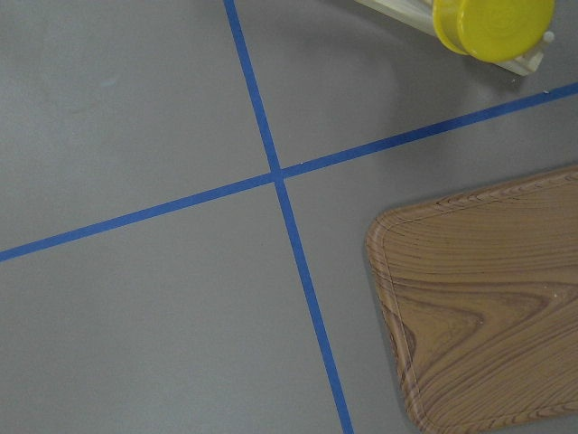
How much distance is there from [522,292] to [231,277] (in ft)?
0.898

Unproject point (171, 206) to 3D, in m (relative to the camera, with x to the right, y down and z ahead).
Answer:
(-0.121, -0.012, 0.429)

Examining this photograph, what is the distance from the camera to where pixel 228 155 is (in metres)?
0.423

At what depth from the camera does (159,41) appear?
430 millimetres

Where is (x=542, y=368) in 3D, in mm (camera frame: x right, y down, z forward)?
(230, 136, 379)

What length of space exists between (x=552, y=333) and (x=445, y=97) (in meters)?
0.238

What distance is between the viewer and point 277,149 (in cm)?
41.8

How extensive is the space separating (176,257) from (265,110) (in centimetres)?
17.3

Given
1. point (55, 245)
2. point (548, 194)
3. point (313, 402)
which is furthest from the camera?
point (55, 245)

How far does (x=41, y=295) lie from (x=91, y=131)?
181 millimetres

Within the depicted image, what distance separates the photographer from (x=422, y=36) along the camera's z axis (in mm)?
404

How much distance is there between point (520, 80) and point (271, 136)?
0.796 ft

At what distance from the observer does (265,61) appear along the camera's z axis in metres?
0.419

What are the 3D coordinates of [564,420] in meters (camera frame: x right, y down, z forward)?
(0.258, 0.190, 0.390)

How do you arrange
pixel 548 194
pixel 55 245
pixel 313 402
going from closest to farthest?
pixel 548 194 < pixel 313 402 < pixel 55 245

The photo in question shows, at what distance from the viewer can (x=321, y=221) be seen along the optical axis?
0.414m

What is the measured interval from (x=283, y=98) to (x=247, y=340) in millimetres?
245

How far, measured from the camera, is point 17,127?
0.446 m

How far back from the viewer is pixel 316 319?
1.358 ft

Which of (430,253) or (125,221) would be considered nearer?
(430,253)

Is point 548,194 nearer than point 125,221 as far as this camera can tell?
Yes

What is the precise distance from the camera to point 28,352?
0.444 m
